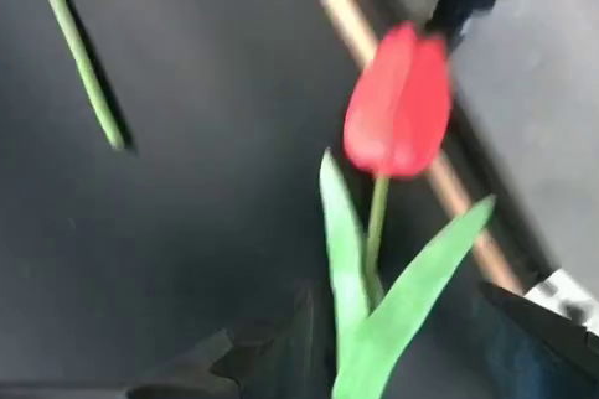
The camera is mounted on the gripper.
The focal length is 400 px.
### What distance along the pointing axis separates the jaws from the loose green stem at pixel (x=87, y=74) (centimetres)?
5.5 cm.

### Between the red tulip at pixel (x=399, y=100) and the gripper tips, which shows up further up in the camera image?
The red tulip at pixel (x=399, y=100).

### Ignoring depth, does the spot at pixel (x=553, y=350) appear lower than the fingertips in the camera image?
Yes.

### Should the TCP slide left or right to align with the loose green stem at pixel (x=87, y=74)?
Left.

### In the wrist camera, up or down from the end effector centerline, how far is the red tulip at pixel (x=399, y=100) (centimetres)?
Up 4.9 cm.

